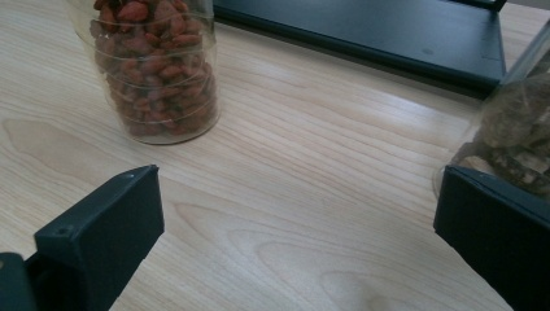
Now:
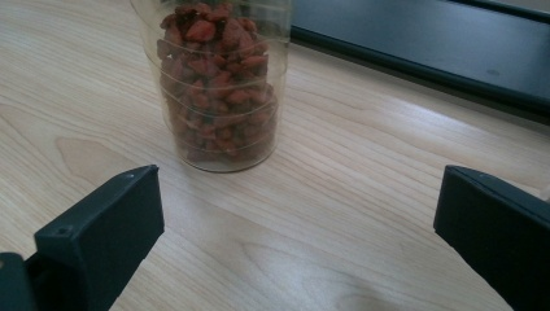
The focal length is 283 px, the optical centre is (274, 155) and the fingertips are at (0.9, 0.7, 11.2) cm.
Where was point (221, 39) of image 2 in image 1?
[153, 19]
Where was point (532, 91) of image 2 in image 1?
[463, 67]
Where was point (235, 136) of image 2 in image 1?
[171, 109]
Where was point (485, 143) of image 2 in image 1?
[415, 114]
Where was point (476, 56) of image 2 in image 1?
[413, 37]
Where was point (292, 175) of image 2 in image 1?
[230, 145]
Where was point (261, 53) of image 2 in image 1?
[194, 32]
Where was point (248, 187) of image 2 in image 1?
[187, 156]
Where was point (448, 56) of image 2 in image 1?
[388, 38]
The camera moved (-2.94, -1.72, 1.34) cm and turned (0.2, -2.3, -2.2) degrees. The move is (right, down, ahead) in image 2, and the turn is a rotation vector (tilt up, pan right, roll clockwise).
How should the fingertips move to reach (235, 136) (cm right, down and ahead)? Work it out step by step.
Match in image 1: (171, 109)
Lens distortion: small
Corrected for the turn = (171, 109) rotated by (-0.2, 2.3, 2.2) degrees = (186, 107)
Shift in x = 186 - 235 = -49 px
Pixels from centre = 186 - 274 = -88 px
Depth = (focal length × move right - pixels from centre × move ahead) / shift = (283 × (-2.94) - (-88) × 1.34) / (-49) = (-832.02 - (-117.92)) / (-49) = -714.1 / (-49) = 14.6 cm
Right of the camera = (x - centre x) × depth / focal length = (235 - 274) × 14.6 / 283 = -2.0 cm
Down from the camera = (y - centre y) × depth / focal length = (136 - 155) × 14.6 / 283 = -1.0 cm
From the fingertips = (right, down, depth) - fingertips = (-2.0, -1.0, 14.6) - (0.9, 0.7, 11.2) = (-2.9, -1.7, 3.4) cm
If I closed now, would that point be between the fingertips? no
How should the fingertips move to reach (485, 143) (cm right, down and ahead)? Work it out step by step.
Match in image 1: (415, 114)
Lens distortion: small
Corrected for the turn = (415, 114) rotated by (-0.2, 2.3, 2.2) degrees = (431, 120)
Shift in x = 431 - 485 = -54 px
Pixels from centre = 431 - 274 = 157 px
Depth = (focal length × move right - pixels from centre × move ahead) / shift = (283 × (-2.94) - 157 × 1.34) / (-54) = (-832.02 - 210.38) / (-54) = -1042.4 / (-54) = 19.3 cm
Right of the camera ≈ 14.6 cm
Down from the camera ≈ -0.8 cm
From the fingertips = (right, down, depth) - fingertips = (14.6, -0.8, 19.3) - (0.9, 0.7, 11.2) = (13.7, -1.5, 8.1) cm
If I closed now, would that point be between the fingertips? no
